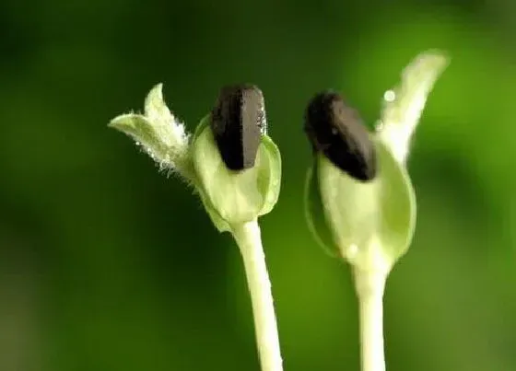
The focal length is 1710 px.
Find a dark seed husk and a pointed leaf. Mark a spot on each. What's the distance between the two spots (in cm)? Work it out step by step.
Dark seed husk: at (340, 135), depth ≈ 18.1 cm
Pointed leaf: at (409, 101), depth ≈ 18.9 cm
Offset across the image ≈ 0.9 cm
Depth offset = 18.9 − 18.1 = 0.8 cm
Distance = √(offset across the image² + depth offset²) = √(0.9² + 0.8²) = 1.2 cm
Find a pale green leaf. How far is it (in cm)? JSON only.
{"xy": [369, 212], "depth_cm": 18.6}
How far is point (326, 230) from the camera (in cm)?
18.7
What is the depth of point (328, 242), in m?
0.19
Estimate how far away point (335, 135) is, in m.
0.18
